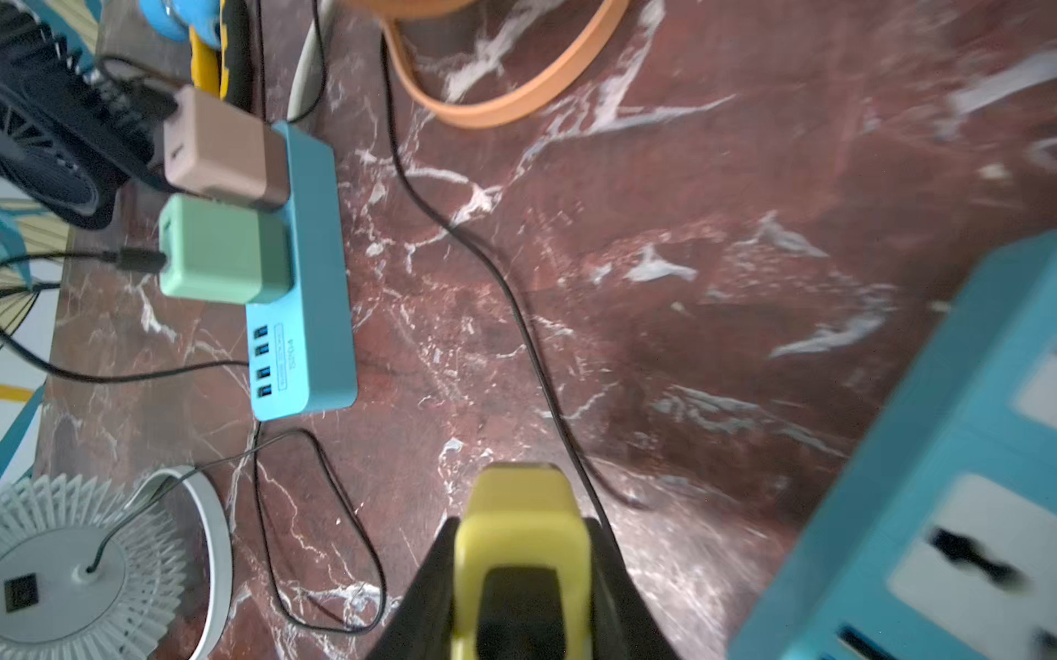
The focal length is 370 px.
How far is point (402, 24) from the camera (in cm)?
22.2
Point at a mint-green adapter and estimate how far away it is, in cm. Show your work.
Position in the image: (225, 246)
Edge pixels: (220, 301), (230, 205)
Size in pixels = √((230 - 220)² + (301 - 205)²) = 97 px
Real size ≈ 4.4 cm
Depth = focal length · real size / size in pixels = 370 · 4.4 / 97 = 16.8 cm
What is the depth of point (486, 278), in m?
0.185
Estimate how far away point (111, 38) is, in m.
0.420
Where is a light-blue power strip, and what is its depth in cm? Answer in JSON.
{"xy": [299, 331], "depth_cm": 19.6}
